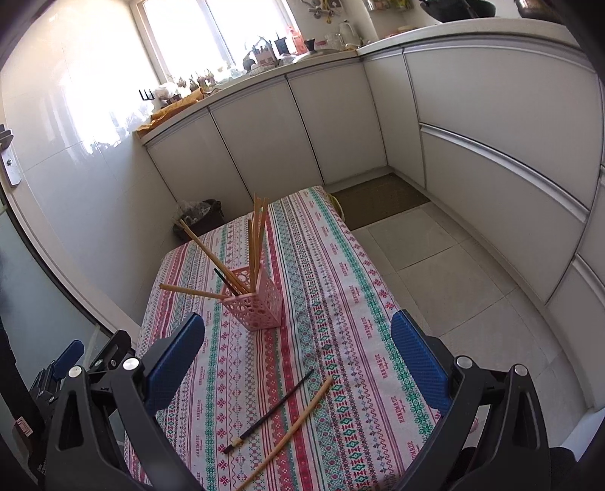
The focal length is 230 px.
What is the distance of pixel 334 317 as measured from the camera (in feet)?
1.223

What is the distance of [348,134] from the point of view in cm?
108.6

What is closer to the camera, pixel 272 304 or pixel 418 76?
pixel 272 304

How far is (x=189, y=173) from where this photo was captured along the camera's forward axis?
1.073 metres

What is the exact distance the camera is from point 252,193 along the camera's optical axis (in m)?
1.208

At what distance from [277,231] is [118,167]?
0.753 metres

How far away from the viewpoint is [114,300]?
0.540m

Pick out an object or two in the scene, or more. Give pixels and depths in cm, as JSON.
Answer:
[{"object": "black chopstick", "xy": [267, 411], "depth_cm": 28.0}, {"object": "striped tablecloth", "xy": [340, 302], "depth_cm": 38.5}, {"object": "wooden chopstick", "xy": [293, 431], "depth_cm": 24.3}, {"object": "pink basket", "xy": [254, 305], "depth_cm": 36.0}]

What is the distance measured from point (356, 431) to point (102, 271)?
760 millimetres

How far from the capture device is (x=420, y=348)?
0.080 metres

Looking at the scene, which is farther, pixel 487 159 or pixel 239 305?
pixel 487 159

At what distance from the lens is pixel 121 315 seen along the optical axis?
453 mm

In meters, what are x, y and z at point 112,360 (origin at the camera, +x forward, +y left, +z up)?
(0.115, 0.136, -0.081)

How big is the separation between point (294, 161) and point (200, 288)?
2.753 ft

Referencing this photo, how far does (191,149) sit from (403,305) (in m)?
1.146

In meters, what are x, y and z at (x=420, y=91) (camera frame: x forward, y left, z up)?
(0.608, -0.437, 0.567)

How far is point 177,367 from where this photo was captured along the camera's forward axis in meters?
0.079

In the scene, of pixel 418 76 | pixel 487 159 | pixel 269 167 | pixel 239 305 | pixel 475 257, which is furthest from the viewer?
pixel 269 167
